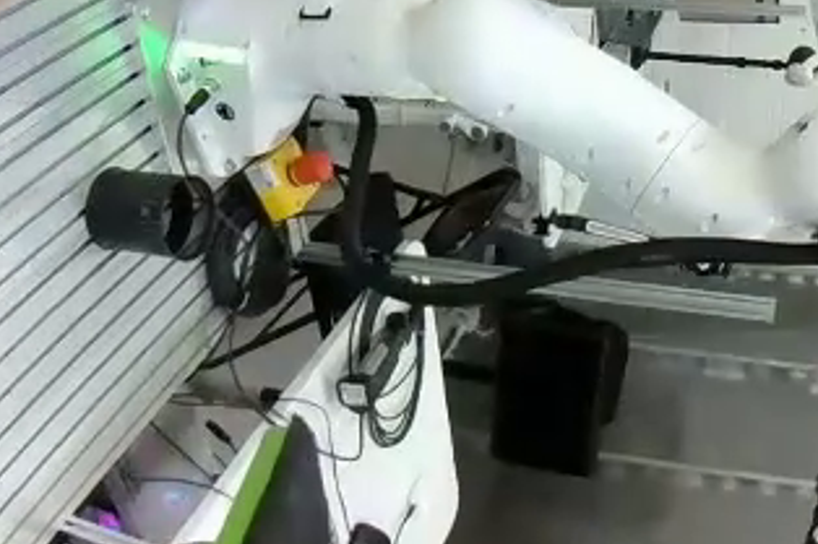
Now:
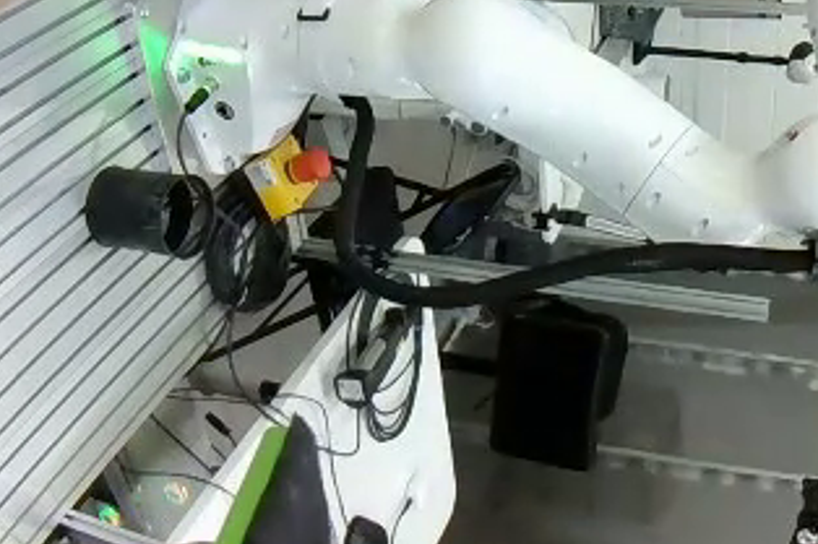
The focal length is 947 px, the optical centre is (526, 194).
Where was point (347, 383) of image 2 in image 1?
[350, 388]
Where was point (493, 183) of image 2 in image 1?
[492, 189]
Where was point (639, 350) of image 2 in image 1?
[640, 356]
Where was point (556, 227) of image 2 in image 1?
[556, 232]
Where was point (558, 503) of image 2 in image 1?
[559, 510]
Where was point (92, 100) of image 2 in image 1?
[92, 100]
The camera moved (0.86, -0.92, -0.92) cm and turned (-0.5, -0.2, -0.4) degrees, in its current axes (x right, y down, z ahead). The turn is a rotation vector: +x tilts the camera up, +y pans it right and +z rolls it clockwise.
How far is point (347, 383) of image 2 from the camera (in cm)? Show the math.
In image 1: (350, 388)
Lens distortion: small
With the camera's turn undone = (350, 388) rotated by (0.5, 0.2, 0.4) degrees = (352, 378)
Disparity in x = 352 - 347 = 5 px, too small to triangulate
Depth by eye ≈ 114.5 cm
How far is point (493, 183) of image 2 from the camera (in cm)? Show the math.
In image 1: (492, 189)
Lens distortion: small
With the camera's turn undone = (492, 189) rotated by (0.5, 0.2, 0.4) degrees = (495, 181)
Disparity in x = 495 - 493 = 2 px, too small to triangulate
Depth by eye ≈ 219.2 cm
